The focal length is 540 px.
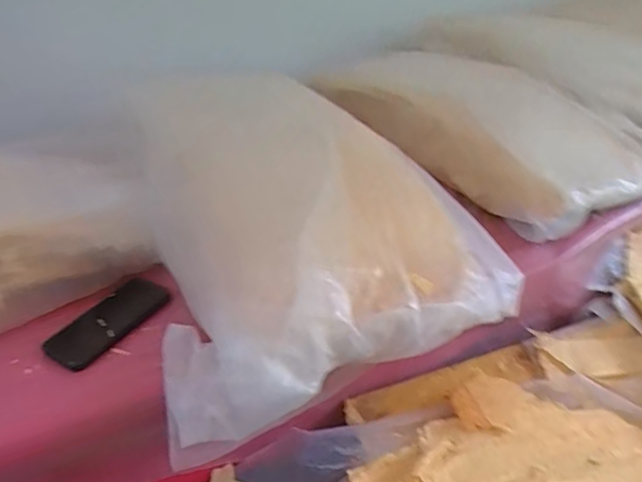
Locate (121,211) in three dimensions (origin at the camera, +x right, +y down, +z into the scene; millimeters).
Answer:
(-295, -43, 799)

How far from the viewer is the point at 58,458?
24.93 inches

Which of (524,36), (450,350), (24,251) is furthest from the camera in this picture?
(524,36)

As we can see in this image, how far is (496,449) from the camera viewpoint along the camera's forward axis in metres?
0.612

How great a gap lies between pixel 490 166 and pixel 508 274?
20.1 centimetres

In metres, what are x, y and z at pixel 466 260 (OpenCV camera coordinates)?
(0.183, 0.024, 0.674)

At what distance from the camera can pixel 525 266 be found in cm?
75.5

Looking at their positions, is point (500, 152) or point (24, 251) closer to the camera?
point (24, 251)

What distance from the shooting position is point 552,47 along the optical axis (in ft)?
3.823

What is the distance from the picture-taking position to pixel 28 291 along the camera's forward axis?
72.6 centimetres

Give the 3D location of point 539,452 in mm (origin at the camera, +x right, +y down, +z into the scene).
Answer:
(247, 238, 608)

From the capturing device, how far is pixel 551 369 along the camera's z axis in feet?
2.419

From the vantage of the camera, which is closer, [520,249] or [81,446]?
[81,446]

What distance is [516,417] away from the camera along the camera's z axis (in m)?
0.653

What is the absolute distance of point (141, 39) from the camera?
64.3 centimetres

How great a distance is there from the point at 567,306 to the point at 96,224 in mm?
723

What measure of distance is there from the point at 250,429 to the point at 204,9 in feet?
1.580

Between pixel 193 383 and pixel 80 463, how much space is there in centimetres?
19.9

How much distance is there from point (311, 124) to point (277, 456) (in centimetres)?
45.4

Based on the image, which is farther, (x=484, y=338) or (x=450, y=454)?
(x=484, y=338)

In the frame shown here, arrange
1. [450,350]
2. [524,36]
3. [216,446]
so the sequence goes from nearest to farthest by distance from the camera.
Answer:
[216,446]
[450,350]
[524,36]

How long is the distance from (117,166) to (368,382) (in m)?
0.549

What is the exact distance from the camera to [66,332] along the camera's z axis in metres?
0.704
